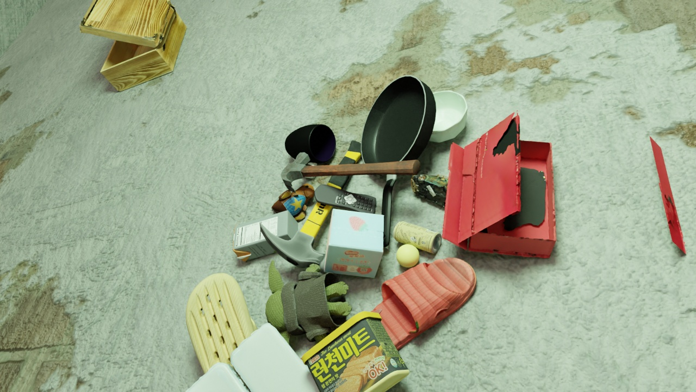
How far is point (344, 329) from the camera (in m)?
0.805
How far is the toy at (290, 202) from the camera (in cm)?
106.7
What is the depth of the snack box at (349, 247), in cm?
87.5
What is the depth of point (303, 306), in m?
0.820
